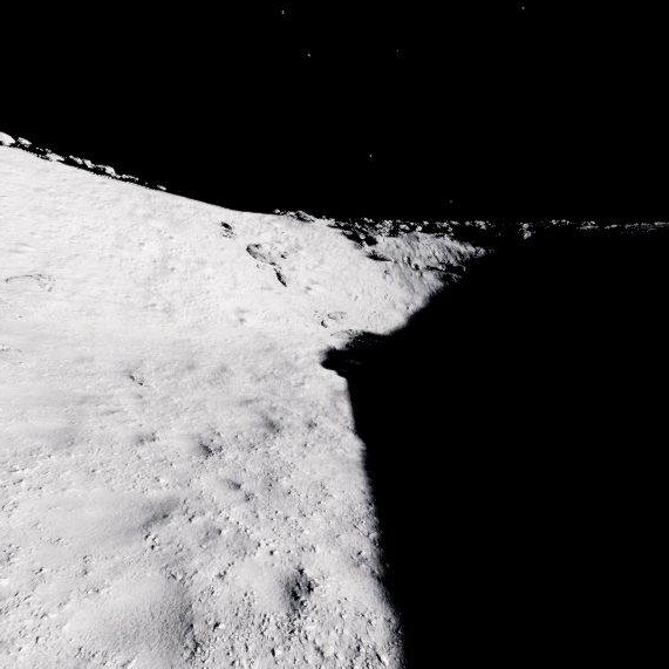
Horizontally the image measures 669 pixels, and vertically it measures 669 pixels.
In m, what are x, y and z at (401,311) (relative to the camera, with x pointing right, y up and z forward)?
(4.85, 1.71, 27.80)

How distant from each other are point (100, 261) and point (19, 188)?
7030mm

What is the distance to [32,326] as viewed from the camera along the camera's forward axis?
10.0 metres

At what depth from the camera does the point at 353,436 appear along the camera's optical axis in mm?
9420

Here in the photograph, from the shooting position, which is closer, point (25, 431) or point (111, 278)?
point (25, 431)

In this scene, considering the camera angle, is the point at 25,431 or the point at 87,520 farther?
the point at 25,431

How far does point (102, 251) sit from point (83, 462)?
16.5m

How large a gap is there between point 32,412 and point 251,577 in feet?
17.2

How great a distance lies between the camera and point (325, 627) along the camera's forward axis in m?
3.35

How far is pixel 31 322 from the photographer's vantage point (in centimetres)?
1018

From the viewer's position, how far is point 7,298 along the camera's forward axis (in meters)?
11.1

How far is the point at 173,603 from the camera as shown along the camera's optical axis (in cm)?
325

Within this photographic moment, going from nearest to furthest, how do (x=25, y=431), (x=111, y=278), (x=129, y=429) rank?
(x=25, y=431), (x=129, y=429), (x=111, y=278)

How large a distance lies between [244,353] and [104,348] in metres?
5.04

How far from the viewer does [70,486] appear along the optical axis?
15.3 ft

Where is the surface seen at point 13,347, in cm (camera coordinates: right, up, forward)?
(-764, -31, 860)

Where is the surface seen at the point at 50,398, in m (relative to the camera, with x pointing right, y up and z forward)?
(-5.56, -1.26, 7.10)

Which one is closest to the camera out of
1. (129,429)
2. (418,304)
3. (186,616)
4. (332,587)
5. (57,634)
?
(57,634)

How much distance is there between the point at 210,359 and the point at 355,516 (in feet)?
29.0

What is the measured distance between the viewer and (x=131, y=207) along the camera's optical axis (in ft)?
82.2

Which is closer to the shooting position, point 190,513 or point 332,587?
point 332,587

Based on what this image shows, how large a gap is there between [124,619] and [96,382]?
700 centimetres

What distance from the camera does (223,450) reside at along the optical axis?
7.06m
